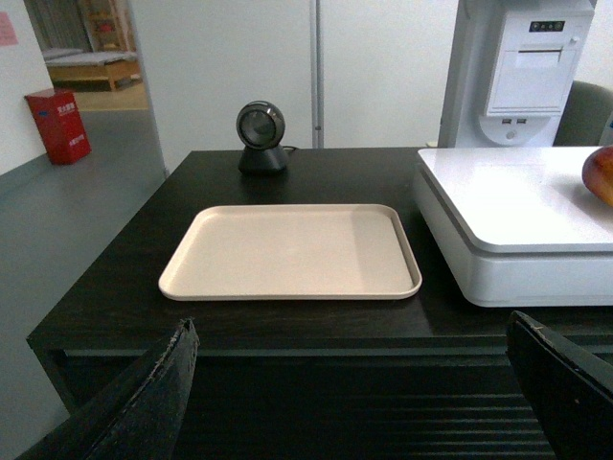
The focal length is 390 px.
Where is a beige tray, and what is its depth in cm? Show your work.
Pixel: (292, 251)
Opposite edges: (174, 253), (411, 251)
Apparent size = sqrt((411 - 174)^2 + (253 - 251)^2) = 237 px
True size: about 29.9 cm
Distance from the camera = focal length * true size / apparent size = 390 * 29.9 / 237 = 49.2 cm
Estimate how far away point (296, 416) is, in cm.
41.6
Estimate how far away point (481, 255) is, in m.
0.367
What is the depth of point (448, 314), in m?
0.399
